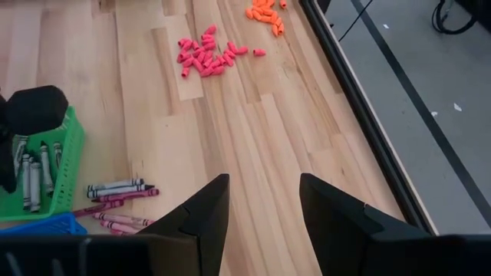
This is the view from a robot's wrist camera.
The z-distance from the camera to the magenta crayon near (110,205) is 14 inches.
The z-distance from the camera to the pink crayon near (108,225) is 13 inches.
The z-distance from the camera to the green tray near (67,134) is 13 inches.
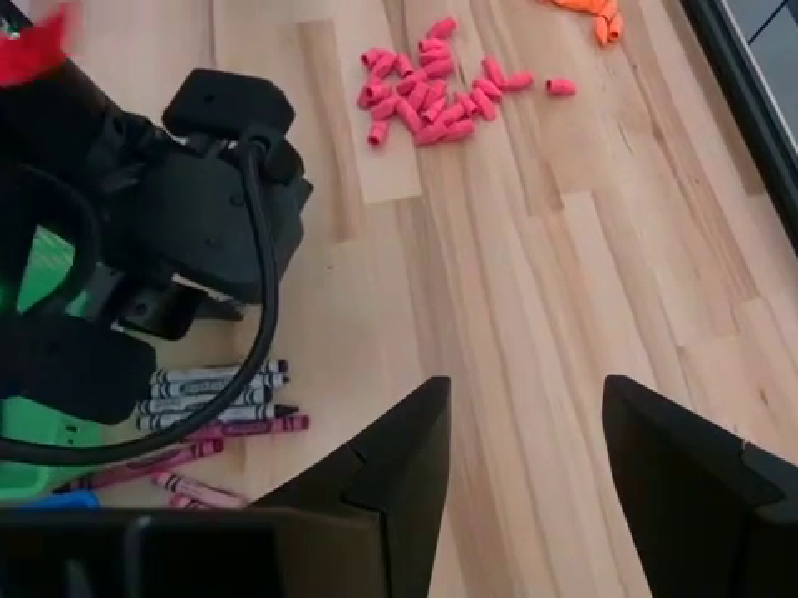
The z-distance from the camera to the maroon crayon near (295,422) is 12 inches.
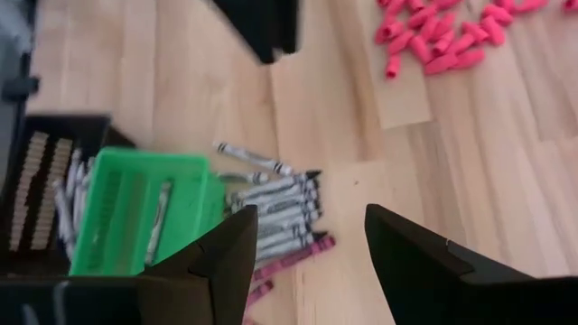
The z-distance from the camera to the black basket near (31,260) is 11 inches.
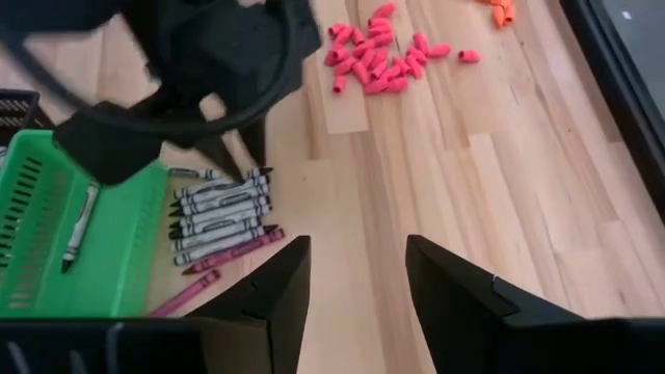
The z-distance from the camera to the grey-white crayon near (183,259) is 11 inches.
